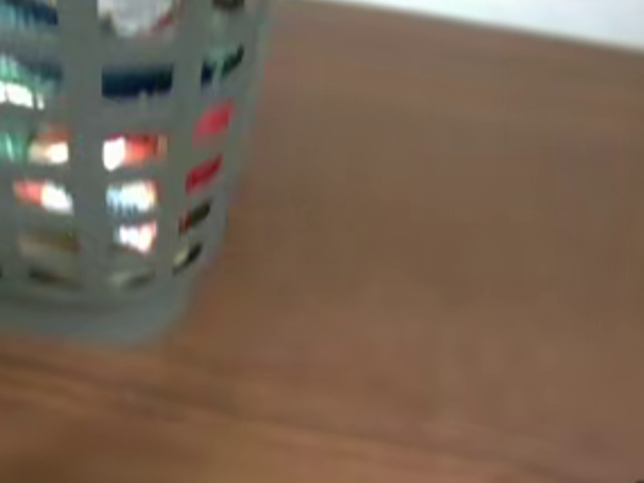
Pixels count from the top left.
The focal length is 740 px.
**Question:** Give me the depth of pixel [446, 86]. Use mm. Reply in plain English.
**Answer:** Seen from the camera, pixel [446, 86] lies at a depth of 526 millimetres.

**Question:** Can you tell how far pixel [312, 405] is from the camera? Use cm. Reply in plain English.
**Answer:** The estimated depth of pixel [312, 405] from the camera is 31.2 centimetres.

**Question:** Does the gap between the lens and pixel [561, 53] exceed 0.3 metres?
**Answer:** yes

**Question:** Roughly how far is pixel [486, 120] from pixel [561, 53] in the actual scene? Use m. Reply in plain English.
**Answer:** From pixel [486, 120] to pixel [561, 53] it is 0.138 metres.

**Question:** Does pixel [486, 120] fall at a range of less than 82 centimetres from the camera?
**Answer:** yes

